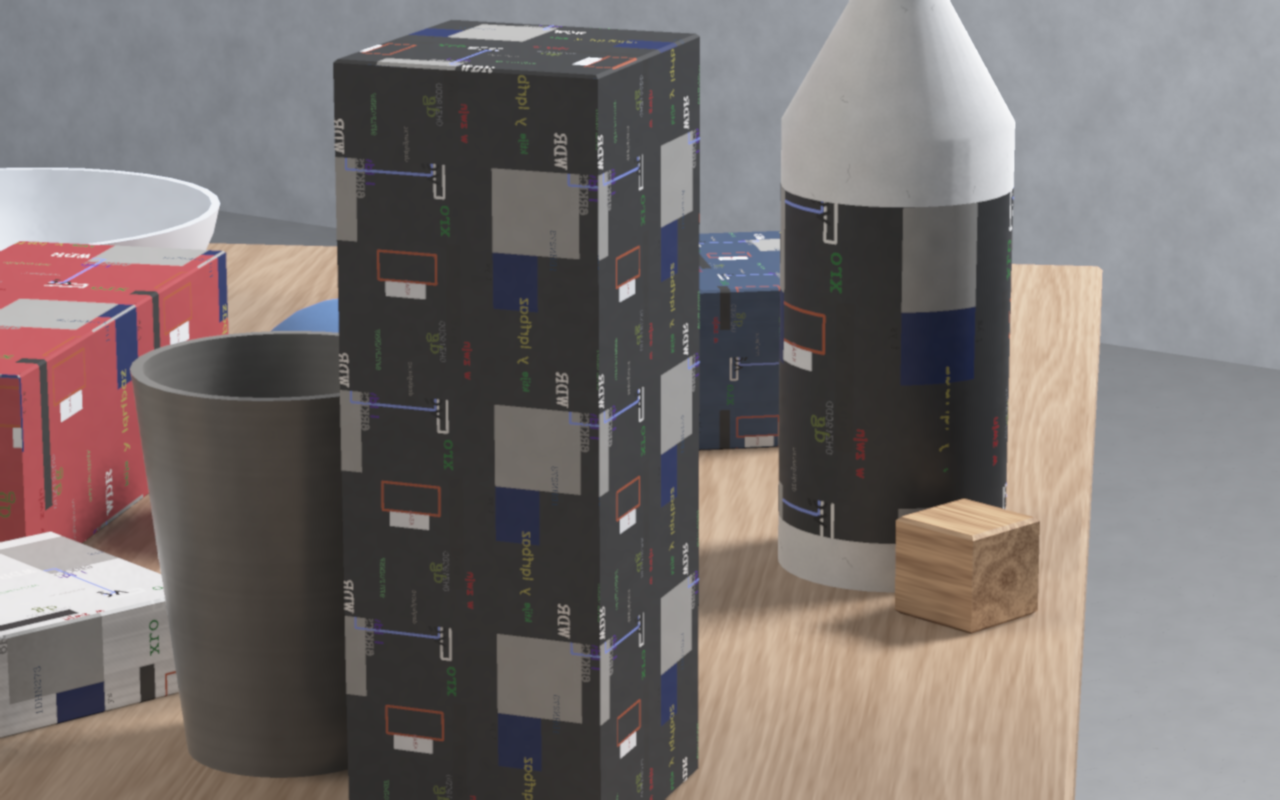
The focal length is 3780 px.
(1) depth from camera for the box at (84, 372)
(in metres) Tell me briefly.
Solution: Close to 1.17m.
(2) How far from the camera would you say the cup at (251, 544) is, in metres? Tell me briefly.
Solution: Its depth is about 0.95m.
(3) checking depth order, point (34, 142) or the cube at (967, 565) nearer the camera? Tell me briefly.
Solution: Closer: the cube at (967, 565)
